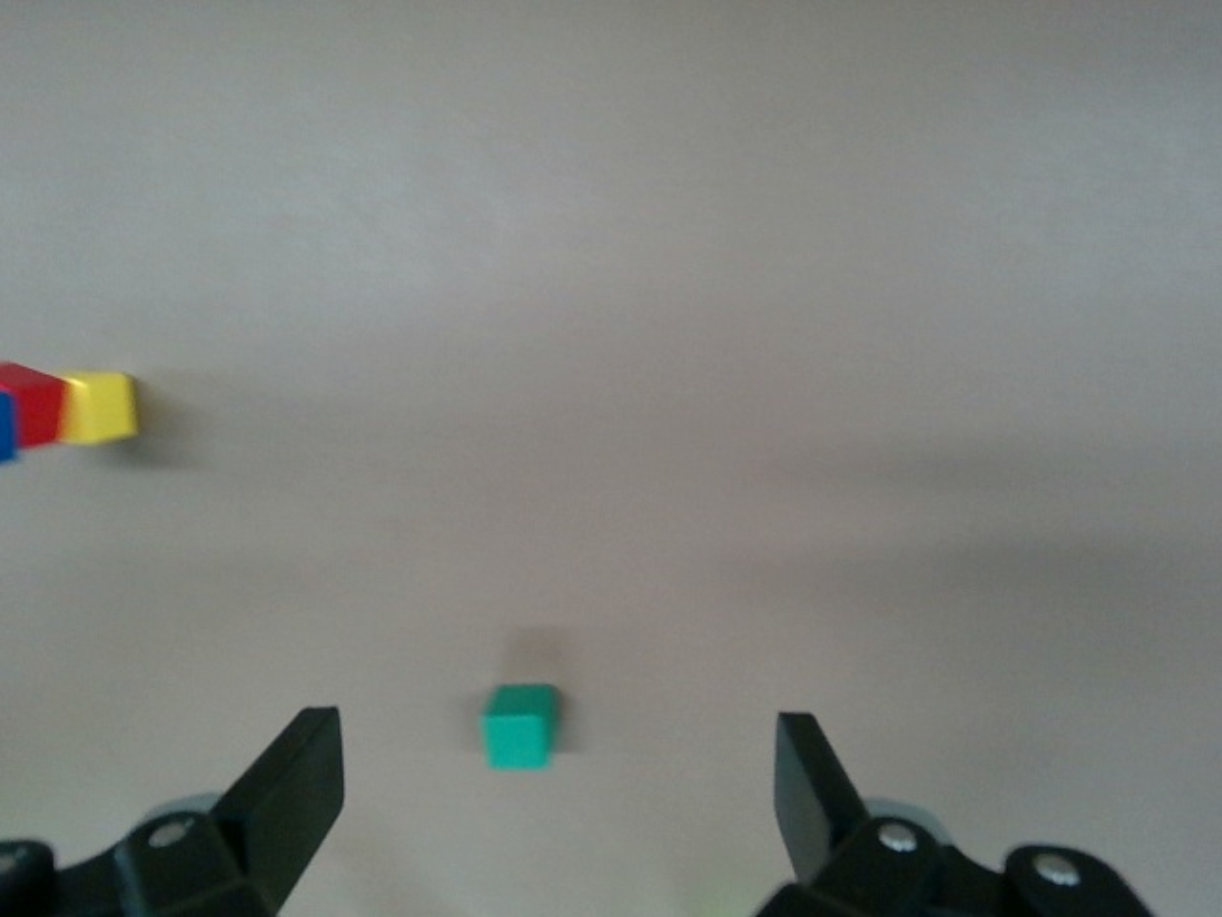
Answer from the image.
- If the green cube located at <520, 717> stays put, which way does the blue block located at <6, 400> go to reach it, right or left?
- right
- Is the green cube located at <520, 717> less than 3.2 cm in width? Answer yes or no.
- no
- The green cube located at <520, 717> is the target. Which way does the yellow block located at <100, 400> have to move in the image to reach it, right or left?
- right
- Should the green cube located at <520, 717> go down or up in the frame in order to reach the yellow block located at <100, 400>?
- up
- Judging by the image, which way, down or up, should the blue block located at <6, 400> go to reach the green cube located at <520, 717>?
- down
